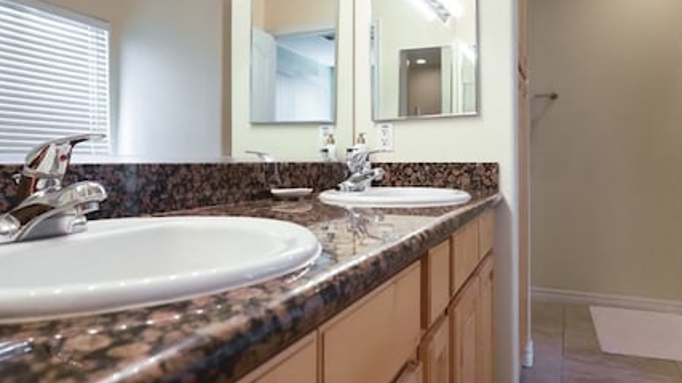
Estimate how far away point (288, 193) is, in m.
1.297
